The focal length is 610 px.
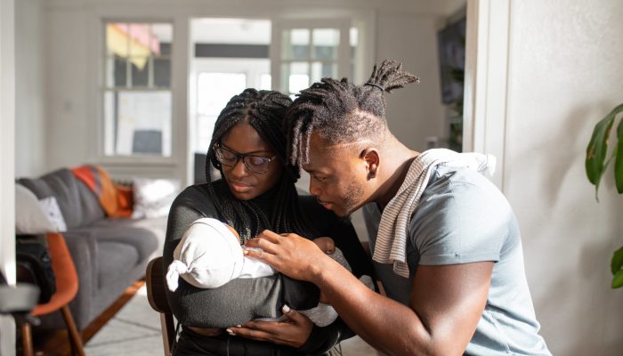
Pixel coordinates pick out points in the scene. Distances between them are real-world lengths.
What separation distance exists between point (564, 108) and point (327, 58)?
15.8 feet

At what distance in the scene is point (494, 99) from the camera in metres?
2.04

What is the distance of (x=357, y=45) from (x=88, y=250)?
4400 millimetres

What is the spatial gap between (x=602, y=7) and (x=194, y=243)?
1.65 m

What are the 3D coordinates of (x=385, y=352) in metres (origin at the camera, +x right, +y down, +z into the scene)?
(0.16, 0.37, 1.28)

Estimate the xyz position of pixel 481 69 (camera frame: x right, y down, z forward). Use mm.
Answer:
(563, -359, 2025)

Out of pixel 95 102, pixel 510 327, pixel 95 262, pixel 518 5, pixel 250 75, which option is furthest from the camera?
pixel 250 75

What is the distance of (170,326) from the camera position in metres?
1.62

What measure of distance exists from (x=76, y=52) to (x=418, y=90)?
155 inches

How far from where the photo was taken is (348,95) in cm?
138

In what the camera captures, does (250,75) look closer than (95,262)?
No

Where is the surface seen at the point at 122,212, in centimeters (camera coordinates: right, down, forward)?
(-190, 34, 612)

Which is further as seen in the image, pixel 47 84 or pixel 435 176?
pixel 47 84

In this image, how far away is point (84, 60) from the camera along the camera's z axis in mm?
6969

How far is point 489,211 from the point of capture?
1229mm

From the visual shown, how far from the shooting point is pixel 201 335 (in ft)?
4.73

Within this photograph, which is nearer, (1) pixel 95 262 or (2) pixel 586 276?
(2) pixel 586 276

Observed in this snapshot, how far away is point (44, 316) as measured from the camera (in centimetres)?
355

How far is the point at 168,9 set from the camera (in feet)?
22.5

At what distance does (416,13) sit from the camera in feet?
22.9

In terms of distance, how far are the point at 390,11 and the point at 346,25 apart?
66cm

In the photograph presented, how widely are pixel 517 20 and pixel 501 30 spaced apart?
0.06m

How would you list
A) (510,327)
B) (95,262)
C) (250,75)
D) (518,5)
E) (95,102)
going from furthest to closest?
(250,75)
(95,102)
(95,262)
(518,5)
(510,327)
